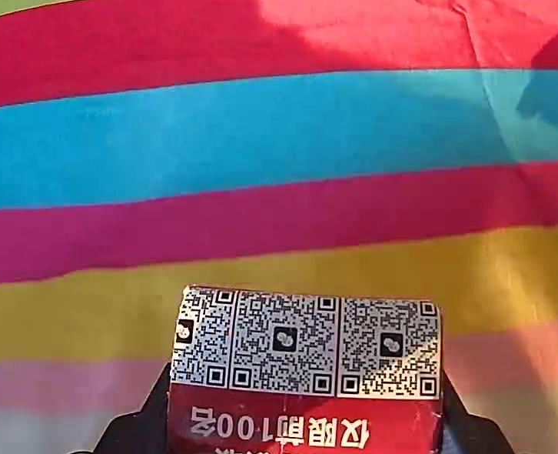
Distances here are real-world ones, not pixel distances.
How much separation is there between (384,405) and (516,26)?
0.29 metres

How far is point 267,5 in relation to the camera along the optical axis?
0.28 metres

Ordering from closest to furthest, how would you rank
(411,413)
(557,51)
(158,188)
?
(411,413), (158,188), (557,51)

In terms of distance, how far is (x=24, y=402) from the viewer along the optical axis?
166mm

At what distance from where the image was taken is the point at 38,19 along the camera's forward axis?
0.903 ft

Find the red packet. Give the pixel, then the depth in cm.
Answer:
[305, 382], 9.3 cm

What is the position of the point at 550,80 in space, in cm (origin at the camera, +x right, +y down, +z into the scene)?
(17.2, -9.6, 25.7)

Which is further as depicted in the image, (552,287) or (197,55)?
(197,55)

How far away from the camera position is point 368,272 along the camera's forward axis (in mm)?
186

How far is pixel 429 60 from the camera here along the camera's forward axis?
275mm

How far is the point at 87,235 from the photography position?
0.746 ft

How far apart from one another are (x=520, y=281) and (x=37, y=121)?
0.915 feet

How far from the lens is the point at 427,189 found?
0.21 meters

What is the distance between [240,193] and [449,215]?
0.10 meters

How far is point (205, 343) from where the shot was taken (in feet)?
0.32

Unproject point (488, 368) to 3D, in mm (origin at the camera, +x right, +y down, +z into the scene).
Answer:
(72, 49, 148)

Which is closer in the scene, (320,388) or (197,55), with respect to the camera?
(320,388)

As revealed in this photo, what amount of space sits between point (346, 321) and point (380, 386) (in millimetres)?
16
